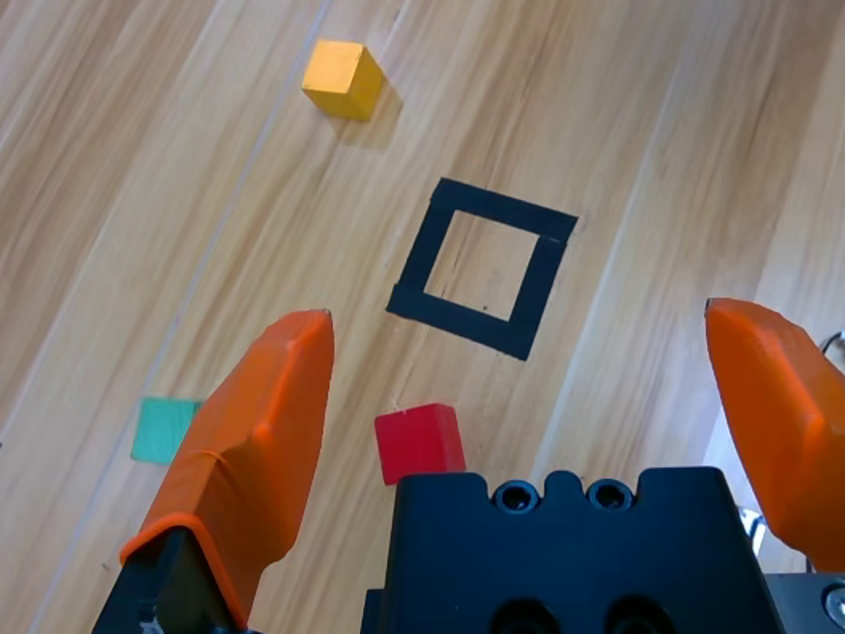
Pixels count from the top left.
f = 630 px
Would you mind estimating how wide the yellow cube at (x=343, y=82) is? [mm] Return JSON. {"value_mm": 53}
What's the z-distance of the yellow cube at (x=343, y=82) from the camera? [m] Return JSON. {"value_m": 0.439}
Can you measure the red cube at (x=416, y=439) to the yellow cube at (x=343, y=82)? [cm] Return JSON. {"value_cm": 25.1}
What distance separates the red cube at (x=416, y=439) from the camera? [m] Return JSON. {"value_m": 0.364}
